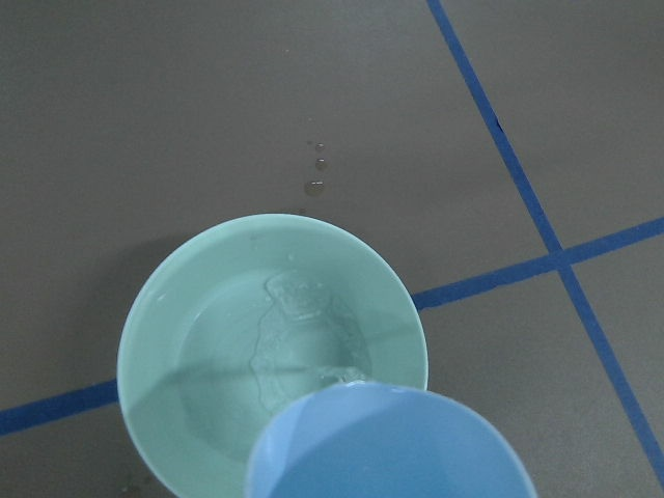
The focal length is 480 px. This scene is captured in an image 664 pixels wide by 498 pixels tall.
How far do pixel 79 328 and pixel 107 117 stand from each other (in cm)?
11.5

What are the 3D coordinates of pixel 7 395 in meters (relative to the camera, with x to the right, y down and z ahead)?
(-0.139, 0.063, 0.204)

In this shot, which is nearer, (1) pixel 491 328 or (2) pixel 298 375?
(2) pixel 298 375

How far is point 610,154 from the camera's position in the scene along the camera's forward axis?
322 millimetres

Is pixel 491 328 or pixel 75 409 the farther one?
pixel 491 328

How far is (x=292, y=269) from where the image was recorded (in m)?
0.228

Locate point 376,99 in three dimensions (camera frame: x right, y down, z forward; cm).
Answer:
(2.7, -9.3, 29.9)

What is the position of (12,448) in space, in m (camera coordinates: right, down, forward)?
(-0.132, 0.083, 0.197)

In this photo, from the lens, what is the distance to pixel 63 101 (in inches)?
10.13

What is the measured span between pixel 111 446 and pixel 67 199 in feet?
0.395

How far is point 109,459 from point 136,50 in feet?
0.718

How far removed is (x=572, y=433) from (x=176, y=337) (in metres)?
0.204

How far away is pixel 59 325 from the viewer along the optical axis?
218 millimetres

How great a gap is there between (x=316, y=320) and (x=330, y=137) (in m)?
0.112

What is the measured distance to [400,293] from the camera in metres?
0.209

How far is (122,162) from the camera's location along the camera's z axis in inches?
9.90

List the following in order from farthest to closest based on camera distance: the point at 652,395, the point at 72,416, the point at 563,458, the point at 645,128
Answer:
the point at 645,128, the point at 652,395, the point at 563,458, the point at 72,416

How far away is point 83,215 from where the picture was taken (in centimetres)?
23.7

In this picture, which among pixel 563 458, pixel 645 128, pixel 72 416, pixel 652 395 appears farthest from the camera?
pixel 645 128

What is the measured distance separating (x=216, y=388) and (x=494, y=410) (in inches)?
5.47

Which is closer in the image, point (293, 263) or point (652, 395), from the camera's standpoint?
point (293, 263)

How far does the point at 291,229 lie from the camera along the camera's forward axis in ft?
0.696

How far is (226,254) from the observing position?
212mm
